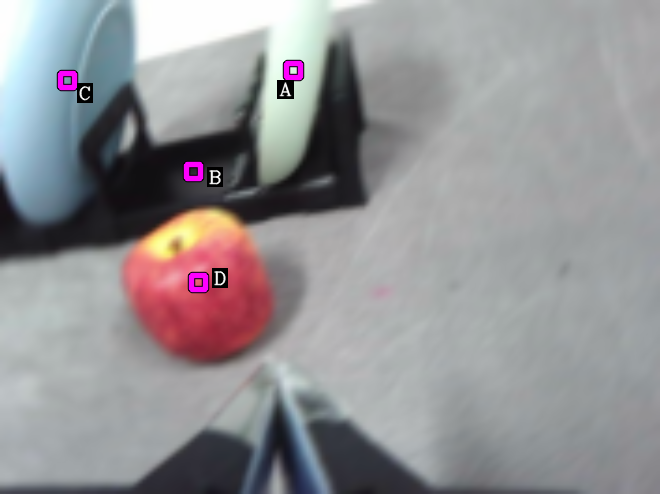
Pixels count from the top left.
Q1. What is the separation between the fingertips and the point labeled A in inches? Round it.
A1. 8

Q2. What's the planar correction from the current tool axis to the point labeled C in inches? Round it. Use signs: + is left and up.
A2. (5, 2)

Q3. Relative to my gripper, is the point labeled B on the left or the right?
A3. left

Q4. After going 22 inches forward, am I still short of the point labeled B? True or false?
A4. false

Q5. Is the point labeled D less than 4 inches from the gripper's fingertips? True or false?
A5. false

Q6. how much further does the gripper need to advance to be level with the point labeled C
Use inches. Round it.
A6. 9

